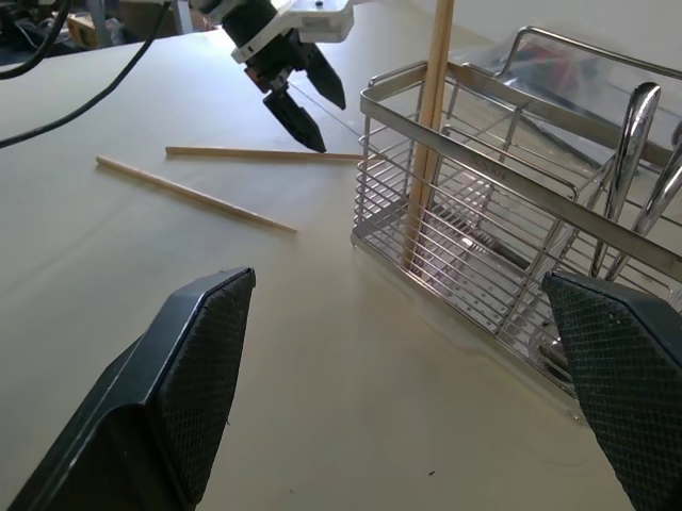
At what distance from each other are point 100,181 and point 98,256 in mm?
109

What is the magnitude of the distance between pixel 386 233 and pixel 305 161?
0.140m

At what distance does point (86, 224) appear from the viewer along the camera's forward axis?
0.375 metres

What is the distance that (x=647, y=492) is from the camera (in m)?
0.066

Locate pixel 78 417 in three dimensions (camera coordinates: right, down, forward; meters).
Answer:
(-0.035, 0.022, 0.056)

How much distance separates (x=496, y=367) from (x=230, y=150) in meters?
0.336

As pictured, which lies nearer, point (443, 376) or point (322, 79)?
point (443, 376)

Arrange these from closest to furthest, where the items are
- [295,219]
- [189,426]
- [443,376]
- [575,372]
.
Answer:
[189,426] → [575,372] → [443,376] → [295,219]

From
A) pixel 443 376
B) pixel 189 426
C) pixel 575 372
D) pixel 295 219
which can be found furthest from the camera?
pixel 295 219

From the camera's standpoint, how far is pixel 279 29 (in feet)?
1.053

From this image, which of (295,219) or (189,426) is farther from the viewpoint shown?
(295,219)

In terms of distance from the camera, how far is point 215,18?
320 millimetres

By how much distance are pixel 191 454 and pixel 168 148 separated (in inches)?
17.49

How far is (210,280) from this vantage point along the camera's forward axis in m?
0.089

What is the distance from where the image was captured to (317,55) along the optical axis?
0.375 m

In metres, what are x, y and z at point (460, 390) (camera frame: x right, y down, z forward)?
(0.082, 0.089, 0.277)

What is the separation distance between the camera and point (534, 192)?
198 mm

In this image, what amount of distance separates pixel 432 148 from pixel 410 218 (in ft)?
0.296

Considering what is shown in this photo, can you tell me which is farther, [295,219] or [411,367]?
[295,219]

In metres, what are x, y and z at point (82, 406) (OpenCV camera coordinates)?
(-0.035, 0.021, 0.058)

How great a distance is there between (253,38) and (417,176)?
17.7 centimetres

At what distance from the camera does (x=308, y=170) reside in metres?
0.441

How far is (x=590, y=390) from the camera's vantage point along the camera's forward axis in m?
0.082
